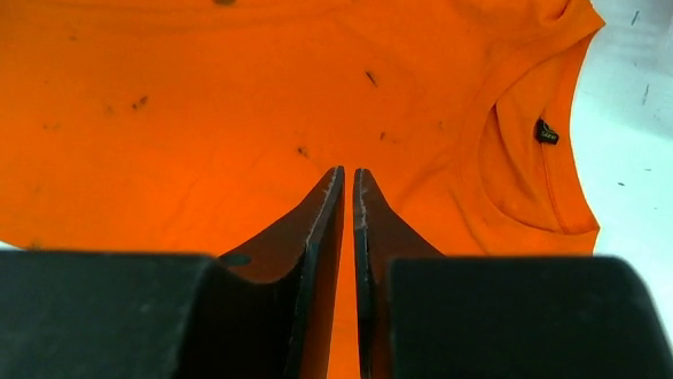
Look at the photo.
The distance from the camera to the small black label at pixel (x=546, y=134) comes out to 32.6 centimetres.
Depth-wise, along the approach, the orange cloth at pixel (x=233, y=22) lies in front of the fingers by 22.8 centimetres.
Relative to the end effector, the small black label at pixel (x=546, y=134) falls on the right.
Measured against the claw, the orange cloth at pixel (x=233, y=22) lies left.
